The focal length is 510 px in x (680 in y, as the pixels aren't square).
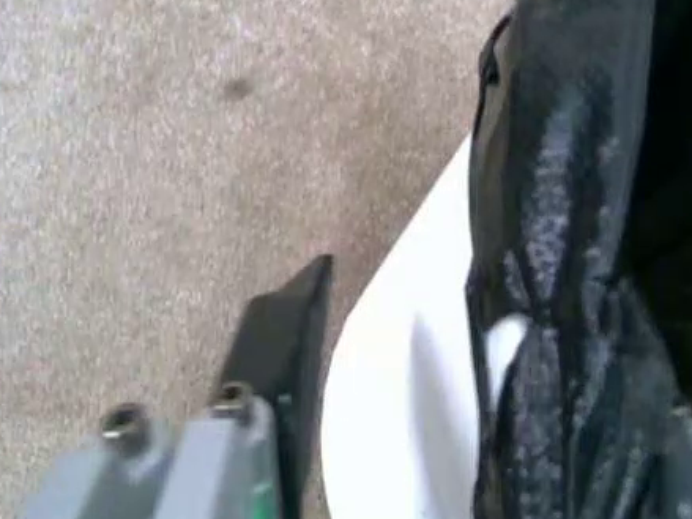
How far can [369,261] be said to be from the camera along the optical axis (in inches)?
14.38

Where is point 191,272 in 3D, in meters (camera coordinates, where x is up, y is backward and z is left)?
(-0.006, -0.332, 0.097)

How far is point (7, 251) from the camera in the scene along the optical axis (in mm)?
307

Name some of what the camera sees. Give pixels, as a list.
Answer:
- bag film [569,387]

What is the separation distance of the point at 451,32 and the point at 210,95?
7.91 inches

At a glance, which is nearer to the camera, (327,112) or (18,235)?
(18,235)

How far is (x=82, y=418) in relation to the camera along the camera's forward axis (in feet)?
0.982

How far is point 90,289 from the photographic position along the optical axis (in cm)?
31.4

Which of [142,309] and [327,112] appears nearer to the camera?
[142,309]

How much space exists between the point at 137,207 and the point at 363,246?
148 mm

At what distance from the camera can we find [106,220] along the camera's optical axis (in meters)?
0.325

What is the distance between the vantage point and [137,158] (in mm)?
338

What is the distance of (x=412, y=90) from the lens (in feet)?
1.329

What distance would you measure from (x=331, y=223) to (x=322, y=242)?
0.013m

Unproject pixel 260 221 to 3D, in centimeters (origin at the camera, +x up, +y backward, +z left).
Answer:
(1.9, -35.1, 5.6)

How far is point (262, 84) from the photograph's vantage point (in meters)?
0.372

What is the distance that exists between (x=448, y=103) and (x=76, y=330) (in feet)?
0.952
